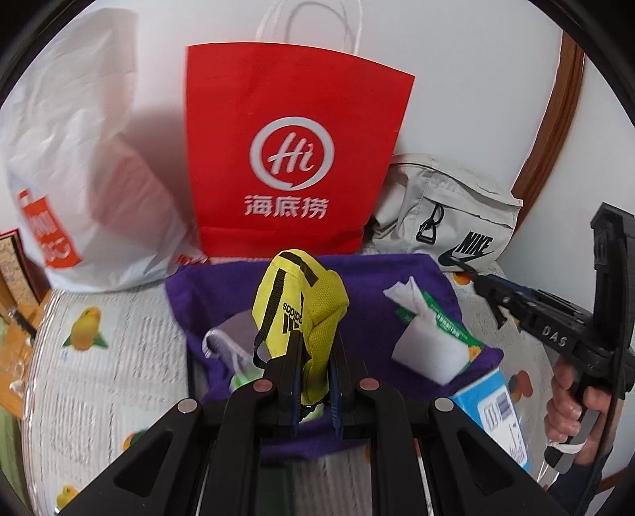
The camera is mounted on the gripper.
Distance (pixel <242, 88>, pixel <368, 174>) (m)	0.167
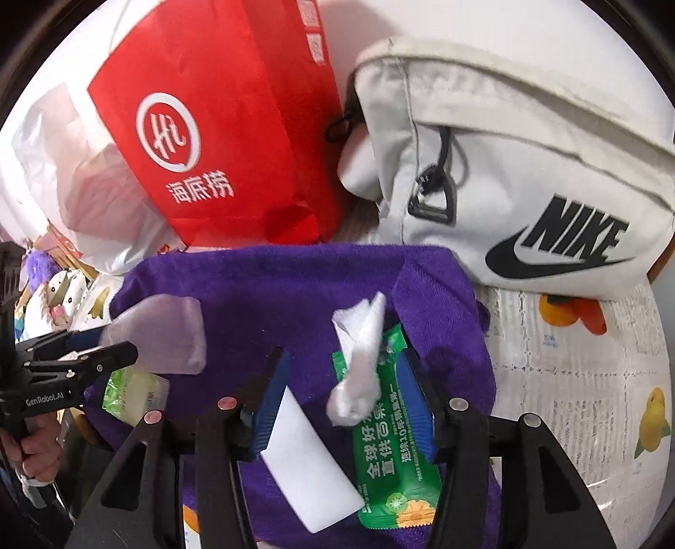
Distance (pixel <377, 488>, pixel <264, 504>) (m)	0.079
